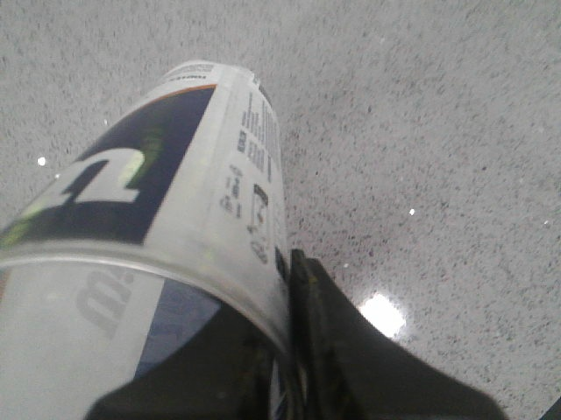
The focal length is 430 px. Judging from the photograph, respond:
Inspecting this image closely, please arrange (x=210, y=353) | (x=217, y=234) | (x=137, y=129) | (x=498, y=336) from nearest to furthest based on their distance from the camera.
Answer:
(x=210, y=353), (x=217, y=234), (x=137, y=129), (x=498, y=336)

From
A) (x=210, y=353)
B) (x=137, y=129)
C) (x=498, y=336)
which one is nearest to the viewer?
(x=210, y=353)

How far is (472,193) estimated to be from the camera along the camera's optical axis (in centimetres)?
32.8

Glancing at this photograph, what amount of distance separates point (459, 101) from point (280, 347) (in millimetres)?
312

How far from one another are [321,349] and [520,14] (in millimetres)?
390

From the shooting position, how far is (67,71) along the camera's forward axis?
348 mm

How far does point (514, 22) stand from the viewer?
36.1 centimetres

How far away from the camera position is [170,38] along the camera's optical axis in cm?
35.5

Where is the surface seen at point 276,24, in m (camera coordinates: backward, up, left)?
(-0.360, 0.140, 0.004)

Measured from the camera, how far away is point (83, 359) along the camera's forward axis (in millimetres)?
128

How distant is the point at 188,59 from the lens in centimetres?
35.1

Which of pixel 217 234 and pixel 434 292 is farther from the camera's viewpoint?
pixel 434 292

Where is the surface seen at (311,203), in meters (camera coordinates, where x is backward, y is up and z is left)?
(-0.326, -0.008, -0.023)

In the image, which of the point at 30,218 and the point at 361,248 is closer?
the point at 30,218

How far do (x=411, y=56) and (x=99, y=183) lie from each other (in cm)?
31.9

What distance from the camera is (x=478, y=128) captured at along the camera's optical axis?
340 millimetres

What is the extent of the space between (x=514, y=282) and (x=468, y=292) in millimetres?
35

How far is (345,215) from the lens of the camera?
32.4 centimetres

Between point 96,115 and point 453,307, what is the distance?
303mm

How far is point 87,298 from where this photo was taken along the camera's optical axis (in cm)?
13.6

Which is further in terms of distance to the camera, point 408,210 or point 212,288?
point 408,210

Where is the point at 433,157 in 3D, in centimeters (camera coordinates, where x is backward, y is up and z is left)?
(-33.4, 2.7, -11.7)

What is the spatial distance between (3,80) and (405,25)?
32.7 centimetres
